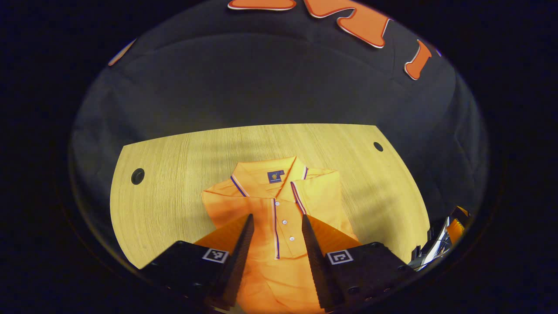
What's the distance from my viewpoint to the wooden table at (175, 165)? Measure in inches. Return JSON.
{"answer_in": 11.8}
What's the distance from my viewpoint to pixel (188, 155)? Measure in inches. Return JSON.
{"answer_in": 12.8}
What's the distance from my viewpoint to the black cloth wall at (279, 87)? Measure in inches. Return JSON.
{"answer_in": 11.6}
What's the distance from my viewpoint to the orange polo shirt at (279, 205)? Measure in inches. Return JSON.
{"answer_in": 11.0}
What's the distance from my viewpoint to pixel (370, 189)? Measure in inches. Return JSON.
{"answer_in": 13.6}
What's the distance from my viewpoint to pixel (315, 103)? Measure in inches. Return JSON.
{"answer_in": 14.4}
